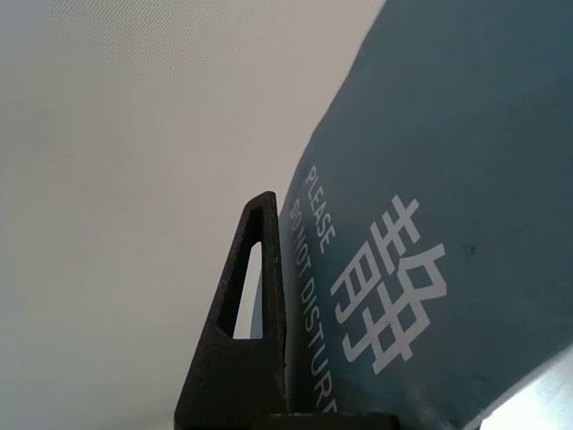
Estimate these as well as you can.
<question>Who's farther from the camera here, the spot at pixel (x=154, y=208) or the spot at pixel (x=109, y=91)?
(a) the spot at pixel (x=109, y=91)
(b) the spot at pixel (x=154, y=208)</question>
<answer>(b)</answer>
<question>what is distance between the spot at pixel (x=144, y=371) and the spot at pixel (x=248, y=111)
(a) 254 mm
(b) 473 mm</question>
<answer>(b)</answer>
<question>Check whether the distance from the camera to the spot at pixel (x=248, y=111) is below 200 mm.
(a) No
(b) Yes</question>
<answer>(a)</answer>
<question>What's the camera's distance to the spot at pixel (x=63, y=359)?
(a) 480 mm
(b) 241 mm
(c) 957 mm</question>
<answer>(a)</answer>
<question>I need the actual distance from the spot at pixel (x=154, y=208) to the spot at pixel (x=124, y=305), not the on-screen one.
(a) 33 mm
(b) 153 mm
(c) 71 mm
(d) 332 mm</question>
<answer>(b)</answer>
